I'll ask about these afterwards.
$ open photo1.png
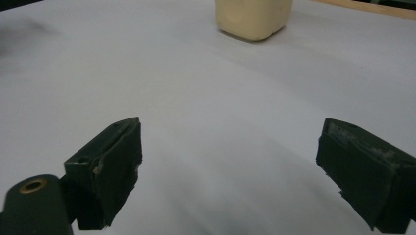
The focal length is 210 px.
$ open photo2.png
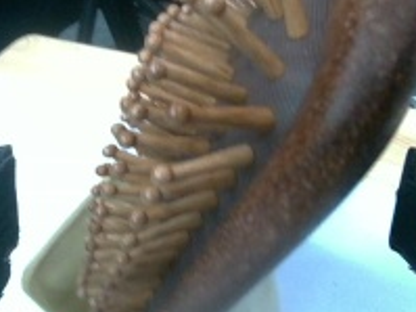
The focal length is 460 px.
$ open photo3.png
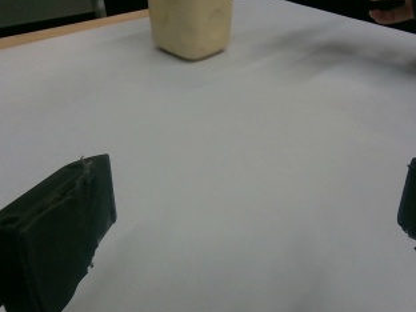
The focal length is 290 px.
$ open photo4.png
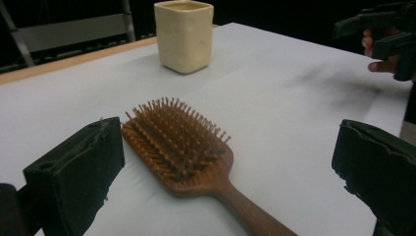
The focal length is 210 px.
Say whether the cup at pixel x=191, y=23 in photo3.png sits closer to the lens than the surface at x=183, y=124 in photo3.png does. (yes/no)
no
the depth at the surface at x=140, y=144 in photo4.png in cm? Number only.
23.3
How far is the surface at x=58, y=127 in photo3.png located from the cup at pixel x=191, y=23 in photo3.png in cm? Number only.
18.2
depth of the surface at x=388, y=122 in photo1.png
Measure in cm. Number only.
17.2
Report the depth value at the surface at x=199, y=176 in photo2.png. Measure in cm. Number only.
8.2
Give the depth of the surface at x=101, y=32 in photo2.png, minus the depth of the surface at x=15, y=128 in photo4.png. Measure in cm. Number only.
128.1
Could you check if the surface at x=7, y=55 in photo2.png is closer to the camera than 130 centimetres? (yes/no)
yes
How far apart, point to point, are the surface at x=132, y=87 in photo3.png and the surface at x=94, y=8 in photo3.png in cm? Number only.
163.4
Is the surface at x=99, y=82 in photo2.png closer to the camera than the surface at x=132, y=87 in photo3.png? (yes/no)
no
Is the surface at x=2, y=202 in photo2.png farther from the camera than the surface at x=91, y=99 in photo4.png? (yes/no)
no
